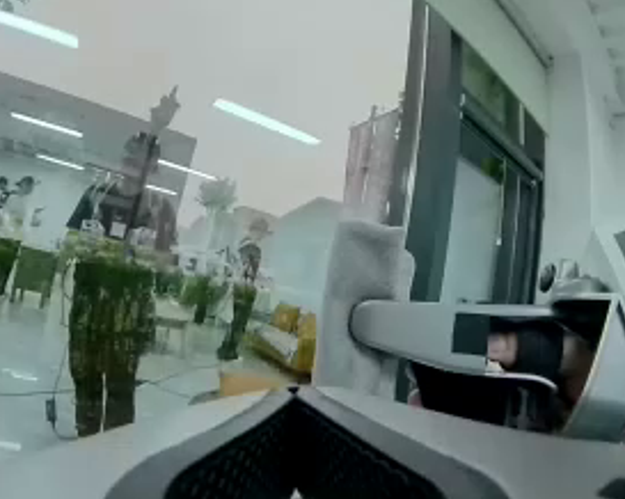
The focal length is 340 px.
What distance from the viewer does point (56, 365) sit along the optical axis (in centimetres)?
66.1

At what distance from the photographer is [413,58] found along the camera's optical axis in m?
1.21

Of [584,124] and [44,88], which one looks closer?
[44,88]

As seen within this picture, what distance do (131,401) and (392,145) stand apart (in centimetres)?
118.0

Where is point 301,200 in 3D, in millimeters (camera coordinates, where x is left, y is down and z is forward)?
(35, -154, 1067)

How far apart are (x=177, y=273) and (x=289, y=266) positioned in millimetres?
335

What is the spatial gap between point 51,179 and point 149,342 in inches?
18.00

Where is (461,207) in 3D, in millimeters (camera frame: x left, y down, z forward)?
(-570, -157, 1273)

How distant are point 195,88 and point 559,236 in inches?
68.11

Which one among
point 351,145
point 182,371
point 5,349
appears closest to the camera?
point 5,349

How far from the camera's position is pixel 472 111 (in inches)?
45.76

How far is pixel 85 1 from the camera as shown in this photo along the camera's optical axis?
2.137 ft

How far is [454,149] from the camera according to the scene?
1.07 m

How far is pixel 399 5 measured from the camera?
1279mm

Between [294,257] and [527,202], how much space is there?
127.2 centimetres

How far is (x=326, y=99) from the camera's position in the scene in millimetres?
1108

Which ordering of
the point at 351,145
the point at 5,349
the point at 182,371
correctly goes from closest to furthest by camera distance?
the point at 5,349 < the point at 182,371 < the point at 351,145

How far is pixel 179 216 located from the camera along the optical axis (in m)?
0.85

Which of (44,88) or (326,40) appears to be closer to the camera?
(44,88)

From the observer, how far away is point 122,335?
75.3 centimetres

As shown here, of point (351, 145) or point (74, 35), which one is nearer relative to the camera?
point (74, 35)

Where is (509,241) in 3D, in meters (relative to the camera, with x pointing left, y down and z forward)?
(-0.893, -0.029, 1.474)

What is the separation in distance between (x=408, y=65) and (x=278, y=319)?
106.1 centimetres
